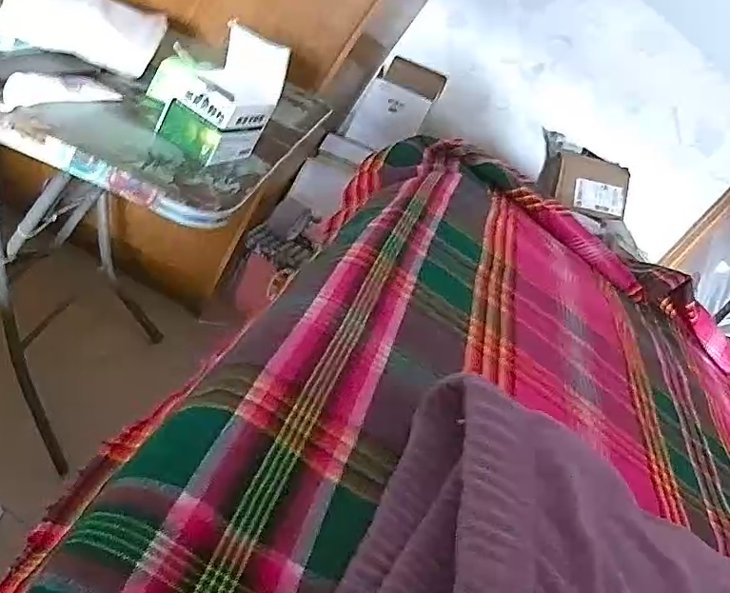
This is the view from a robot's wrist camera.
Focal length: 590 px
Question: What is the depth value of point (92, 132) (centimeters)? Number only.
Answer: 53.2

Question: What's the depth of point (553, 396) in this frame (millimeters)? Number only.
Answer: 306

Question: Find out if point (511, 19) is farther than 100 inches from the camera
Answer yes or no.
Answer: no

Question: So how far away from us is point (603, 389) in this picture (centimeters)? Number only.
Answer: 36.0

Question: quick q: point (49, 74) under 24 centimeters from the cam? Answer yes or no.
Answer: no

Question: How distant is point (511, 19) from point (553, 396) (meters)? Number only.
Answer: 1.383

